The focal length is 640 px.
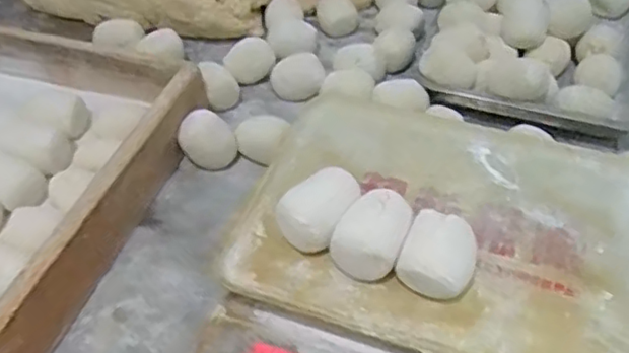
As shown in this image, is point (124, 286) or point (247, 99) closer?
point (124, 286)

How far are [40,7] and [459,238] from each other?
71.5 cm

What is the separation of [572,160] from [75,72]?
542 millimetres

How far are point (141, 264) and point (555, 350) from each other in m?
0.363

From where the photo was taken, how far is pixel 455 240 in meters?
0.437

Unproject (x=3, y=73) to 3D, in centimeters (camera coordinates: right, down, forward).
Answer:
(-37.1, -12.3, 76.1)

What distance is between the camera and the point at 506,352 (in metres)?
0.419

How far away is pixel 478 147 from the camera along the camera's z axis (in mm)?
562

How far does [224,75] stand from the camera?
73.8 cm

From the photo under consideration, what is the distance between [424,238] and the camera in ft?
1.446

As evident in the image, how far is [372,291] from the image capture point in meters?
0.455

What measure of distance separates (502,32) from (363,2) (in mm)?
207

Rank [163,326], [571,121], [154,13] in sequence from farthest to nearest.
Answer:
[154,13], [571,121], [163,326]

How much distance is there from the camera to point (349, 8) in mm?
837

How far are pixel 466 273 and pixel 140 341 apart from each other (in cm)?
27.7

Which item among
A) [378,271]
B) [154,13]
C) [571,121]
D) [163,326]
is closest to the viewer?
[378,271]

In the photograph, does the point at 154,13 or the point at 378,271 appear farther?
the point at 154,13

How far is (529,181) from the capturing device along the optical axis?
1.737 ft

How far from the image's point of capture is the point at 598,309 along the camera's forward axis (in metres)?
0.439

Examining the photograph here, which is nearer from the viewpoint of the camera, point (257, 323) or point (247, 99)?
point (257, 323)

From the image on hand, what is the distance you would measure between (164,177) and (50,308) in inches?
8.01

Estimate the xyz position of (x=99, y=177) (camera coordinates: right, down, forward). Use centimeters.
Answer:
(-19.3, 0.0, 57.4)

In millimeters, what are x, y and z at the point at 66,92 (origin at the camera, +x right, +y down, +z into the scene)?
(-280, -94, 720)
